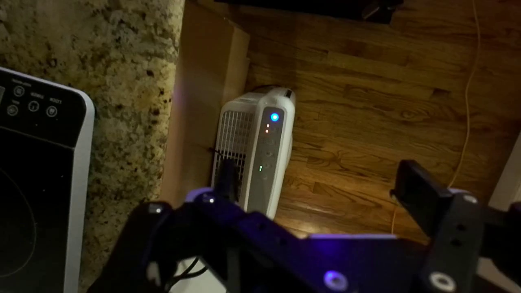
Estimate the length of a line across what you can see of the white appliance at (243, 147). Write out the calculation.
True size ≈ 24.5 cm
Opposite edges: (215, 143), (290, 155)
Size in the image = √((290 - 215)² + (155 - 143)²) = 76 px
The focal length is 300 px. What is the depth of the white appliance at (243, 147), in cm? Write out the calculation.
Depth = focal length · true size / size in the image = 300 · 24.5 / 76 = 96.7 cm
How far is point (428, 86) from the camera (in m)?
1.22
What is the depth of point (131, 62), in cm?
39.3
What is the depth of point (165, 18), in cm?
37.6
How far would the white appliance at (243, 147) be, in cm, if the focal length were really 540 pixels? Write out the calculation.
Depth = focal length · true size / size in the image = 540 · 24.5 / 76 = 174.1 cm
